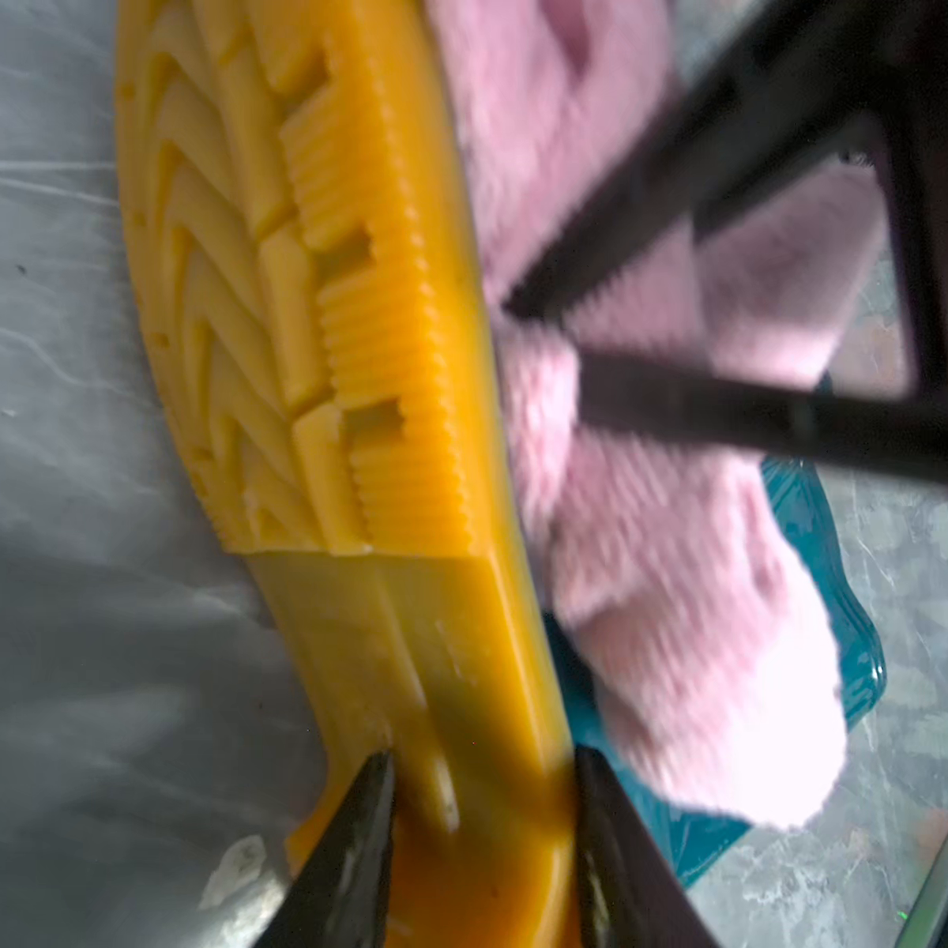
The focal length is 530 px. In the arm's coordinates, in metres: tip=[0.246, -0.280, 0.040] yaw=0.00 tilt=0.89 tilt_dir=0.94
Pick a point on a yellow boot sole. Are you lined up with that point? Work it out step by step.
Yellow boot sole: at (302, 258)
Going straight down, the gripper lands at: (405, 733)
Error right in the image ~ -0.046 m
Error up in the image ~ 0.066 m
Image right, in the arm's axes = (cos(yaw), sin(yaw)) = (cos(0.00), sin(0.00)) = (1.000, 0.000)
Image up, in the arm's axes = (-sin(yaw), cos(yaw)) = (0.000, 1.000)
Move = error right * image right + error up * image up = -0.046 * (1.000, 0.000) + 0.066 * (0.000, 1.000) = (-0.046, 0.066) m
Goal = tip + move = (0.246, -0.280) + (-0.046, 0.066) = (0.200, -0.214) m
Length of the move = sqrt((-0.046)**2 + 0.066**2) = 0.080 m
Lined up (within 0.02 m)? 0.080 >= 0.02, so no
